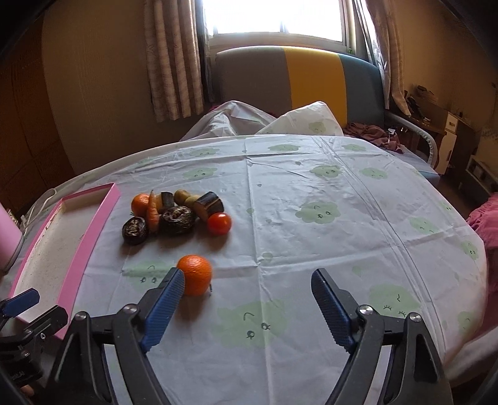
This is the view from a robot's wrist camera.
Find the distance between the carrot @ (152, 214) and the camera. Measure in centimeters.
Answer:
It's about 23.4 cm away.
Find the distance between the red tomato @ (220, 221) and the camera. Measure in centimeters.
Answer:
It's about 22.1 cm away.
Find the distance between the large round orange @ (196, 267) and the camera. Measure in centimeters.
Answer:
It's about 15.8 cm away.
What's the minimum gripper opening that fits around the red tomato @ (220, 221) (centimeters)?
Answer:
I'd put it at 3.0 cm.
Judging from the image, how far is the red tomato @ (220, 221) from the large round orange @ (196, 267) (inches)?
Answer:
It's about 3.0 in.
